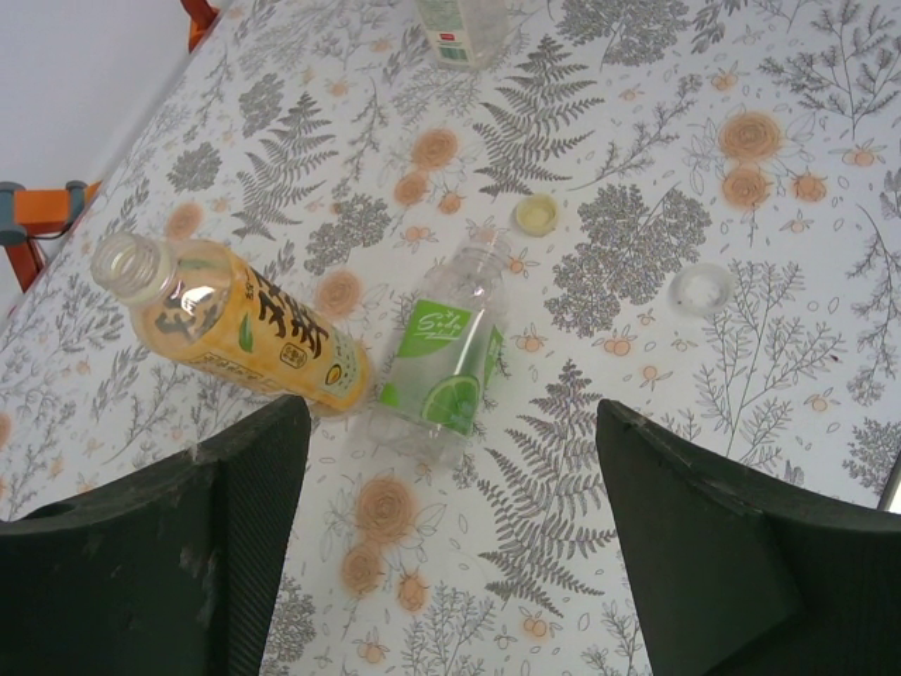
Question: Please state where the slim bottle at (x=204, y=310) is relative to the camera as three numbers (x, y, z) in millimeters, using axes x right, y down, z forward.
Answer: -112, -13, 255

